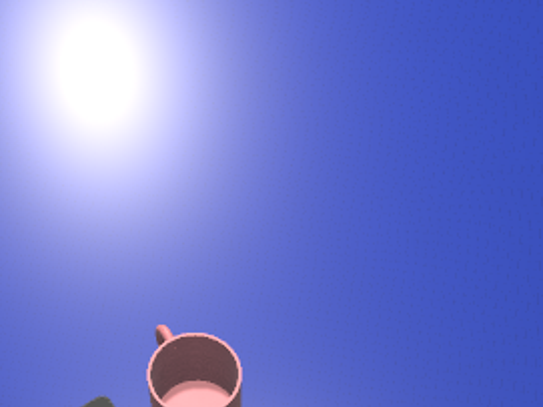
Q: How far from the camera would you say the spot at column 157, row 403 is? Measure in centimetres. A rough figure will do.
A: 102 cm.
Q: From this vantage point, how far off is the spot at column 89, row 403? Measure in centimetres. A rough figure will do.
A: 111 cm.
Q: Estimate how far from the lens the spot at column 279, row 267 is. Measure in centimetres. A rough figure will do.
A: 122 cm.
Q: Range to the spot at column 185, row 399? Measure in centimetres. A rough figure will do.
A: 112 cm.
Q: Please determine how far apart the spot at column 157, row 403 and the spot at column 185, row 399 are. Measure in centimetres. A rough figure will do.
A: 10 cm.
